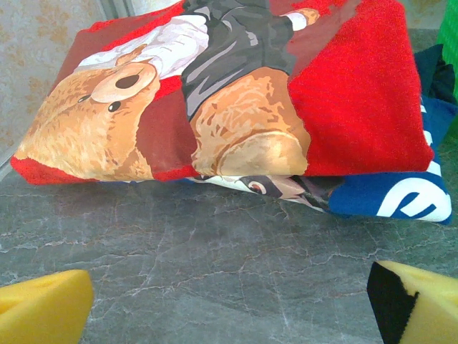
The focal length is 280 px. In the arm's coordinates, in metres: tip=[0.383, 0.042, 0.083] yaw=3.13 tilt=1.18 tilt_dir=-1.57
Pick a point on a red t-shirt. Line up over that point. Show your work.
Red t-shirt: at (343, 107)
Spot straight below the gripper: (234, 330)
Offset right in the image ≈ 0.048 m
Offset up in the image ≈ 0.062 m
Image right, in the arm's axes = (cos(yaw), sin(yaw)) = (cos(3.13), sin(3.13)) = (-1.000, 0.012)
Image up, in the arm's axes = (-sin(yaw), cos(yaw)) = (-0.012, -1.000)
Move = offset right × image right + offset up × image up = 0.048 × (-1.000, 0.012) + 0.062 × (-0.012, -1.000) = (-0.049, -0.061) m
Goal = tip + move = (0.383, 0.042) + (-0.049, -0.061) = (0.334, -0.019) m
Length of the move = √((-0.049)² + (-0.061)²) = 0.078 m
Lined up already (within 0.02 m)? 0.078 ≥ 0.02, so no
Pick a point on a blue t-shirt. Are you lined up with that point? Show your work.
Blue t-shirt: at (386, 193)
Spot straight below the gripper: (234, 330)
Offset right in the image ≈ 0.077 m
Offset up in the image ≈ 0.048 m
Image right, in the arm's axes = (cos(yaw), sin(yaw)) = (cos(3.13), sin(3.13)) = (-1.000, 0.012)
Image up, in the arm's axes = (-sin(yaw), cos(yaw)) = (-0.012, -1.000)
Move = offset right × image right + offset up × image up = 0.077 × (-1.000, 0.012) + 0.048 × (-0.012, -1.000) = (-0.078, -0.047) m
Goal = tip + move = (0.383, 0.042) + (-0.078, -0.047) = (0.305, -0.005) m
Length of the move = √((-0.078)² + (-0.047)²) = 0.091 m
Lined up (within 0.02 m)? 0.091 ≥ 0.02, so no
